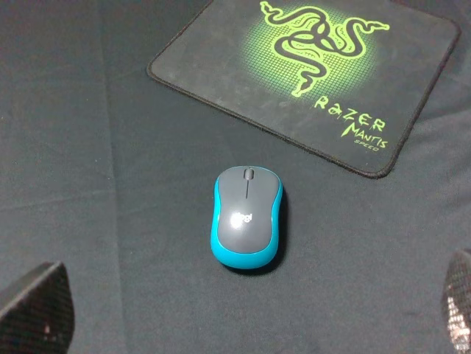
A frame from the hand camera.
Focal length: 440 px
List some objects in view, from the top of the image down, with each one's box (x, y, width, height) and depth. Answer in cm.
- black green mouse pad: [148, 0, 311, 178]; 46.5 cm
- blue gray computer mouse: [210, 166, 73, 103]; 33.5 cm

